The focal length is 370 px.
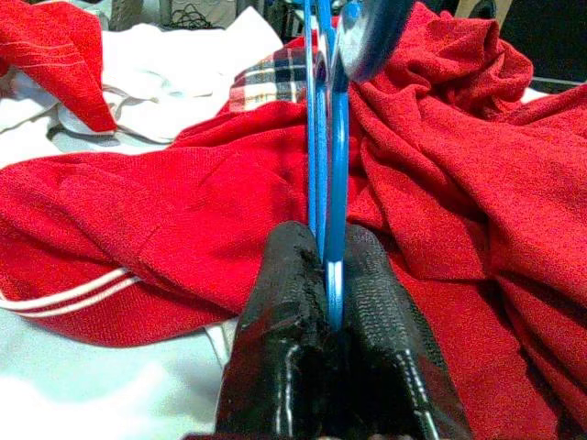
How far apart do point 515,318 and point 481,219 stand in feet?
0.12

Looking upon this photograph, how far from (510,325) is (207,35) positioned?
1.143 ft

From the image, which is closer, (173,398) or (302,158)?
(173,398)

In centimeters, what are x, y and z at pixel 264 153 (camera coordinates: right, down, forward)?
(-1.2, -2.9, 17.5)

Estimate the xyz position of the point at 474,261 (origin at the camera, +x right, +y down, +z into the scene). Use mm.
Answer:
(64, 16, 131)

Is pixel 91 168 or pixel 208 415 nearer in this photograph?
pixel 208 415

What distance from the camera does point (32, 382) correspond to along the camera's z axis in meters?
0.14

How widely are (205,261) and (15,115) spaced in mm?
241

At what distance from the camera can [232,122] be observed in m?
0.19

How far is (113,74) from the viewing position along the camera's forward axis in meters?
0.30

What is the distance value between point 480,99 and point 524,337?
13.8cm

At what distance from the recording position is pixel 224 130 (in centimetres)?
18.9

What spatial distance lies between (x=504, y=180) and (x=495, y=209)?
16 mm

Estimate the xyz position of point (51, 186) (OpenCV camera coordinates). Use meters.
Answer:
(-0.101, -0.012, 0.159)

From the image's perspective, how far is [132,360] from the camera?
152mm

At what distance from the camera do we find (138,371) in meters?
0.15

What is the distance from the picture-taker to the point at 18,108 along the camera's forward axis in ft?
0.94

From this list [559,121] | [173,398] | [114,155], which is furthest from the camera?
[559,121]

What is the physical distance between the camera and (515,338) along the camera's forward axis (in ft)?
0.42

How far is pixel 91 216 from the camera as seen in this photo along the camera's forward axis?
14.5 cm

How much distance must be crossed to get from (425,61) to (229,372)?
0.19 meters

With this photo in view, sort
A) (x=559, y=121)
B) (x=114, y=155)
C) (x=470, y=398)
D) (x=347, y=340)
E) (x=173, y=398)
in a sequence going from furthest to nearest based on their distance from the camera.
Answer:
(x=559, y=121), (x=114, y=155), (x=173, y=398), (x=470, y=398), (x=347, y=340)

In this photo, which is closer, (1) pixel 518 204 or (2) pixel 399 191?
(1) pixel 518 204
